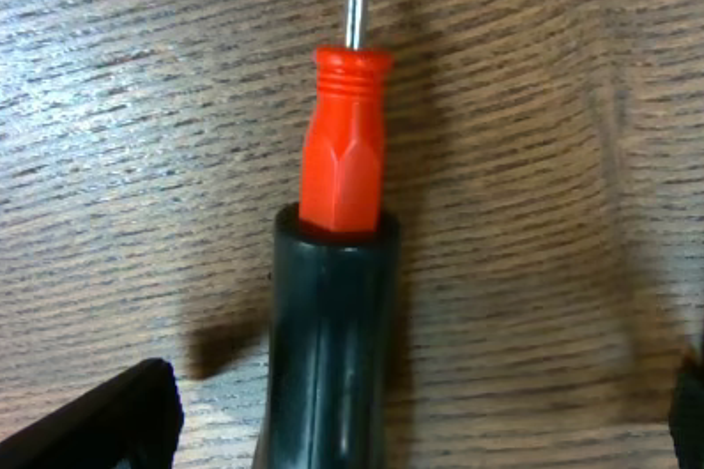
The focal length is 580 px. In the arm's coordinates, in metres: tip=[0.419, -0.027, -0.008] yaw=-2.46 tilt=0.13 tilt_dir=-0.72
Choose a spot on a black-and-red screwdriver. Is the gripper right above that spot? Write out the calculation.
Black-and-red screwdriver: at (321, 450)
Spot straight below the gripper: (424, 376)
Error right in the picture ≈ -0.015 m
Error up in the picture ≈ -0.001 m
Picture right, in the arm's axes = (cos(yaw), sin(yaw)) = (cos(-2.46), sin(-2.46)) = (-0.777, -0.630)
Picture up, in the arm's axes = (-sin(yaw), cos(yaw)) = (0.630, -0.777)
Move = error right · picture right + error up · picture up = -0.015 · (-0.777, -0.630) + (-0.001) · (0.630, -0.777) = (0.011, 0.010) m
New position = tip + move = (0.419, -0.027) + (0.011, 0.010) = (0.430, -0.017) m
Distance to move = √(0.011² + 0.010²) = 0.015 m
Lined up (within 0.02 m)? 0.015 < 0.02, so yes
